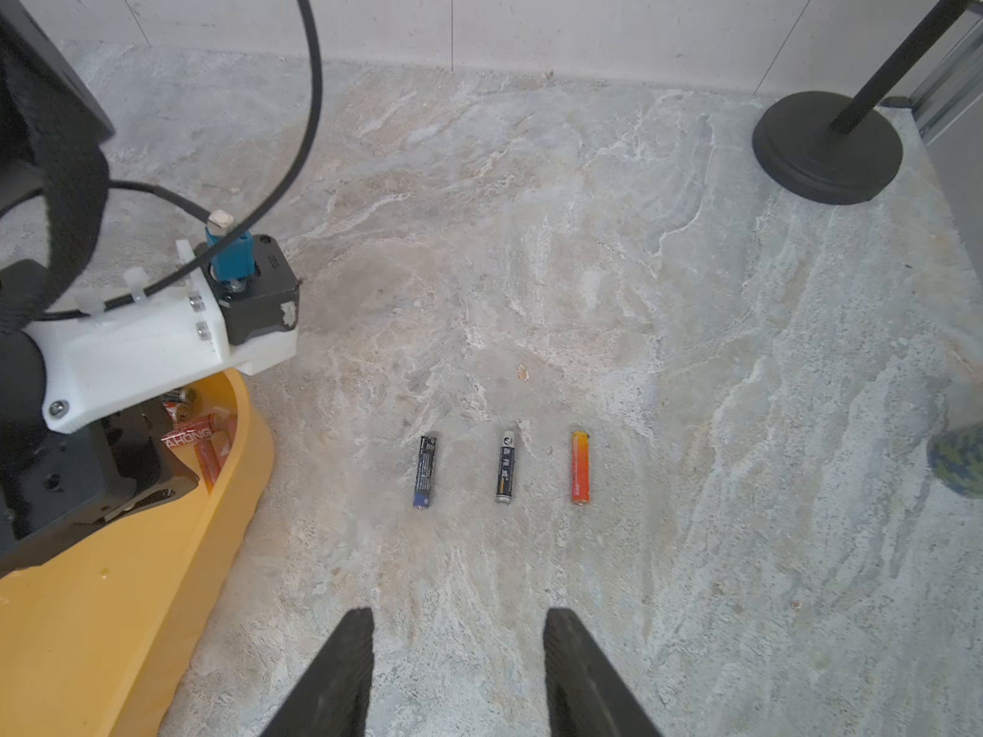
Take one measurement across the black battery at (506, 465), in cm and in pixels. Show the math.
Real size: about 4.3 cm
Opposite edges: (503, 502), (509, 432)
Size in the image = sqrt((509 - 503)^2 + (502 - 432)^2) = 70 px
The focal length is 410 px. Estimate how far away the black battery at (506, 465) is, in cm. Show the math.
Depth = focal length * real size / size in the image = 410 * 4.3 / 70 = 25.2 cm
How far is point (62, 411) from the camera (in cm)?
15.3
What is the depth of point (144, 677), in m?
0.184
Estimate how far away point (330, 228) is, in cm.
34.6
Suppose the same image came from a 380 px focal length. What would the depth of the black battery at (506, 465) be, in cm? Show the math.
Depth = focal length * real size / size in the image = 380 * 4.3 / 70 = 23.3 cm
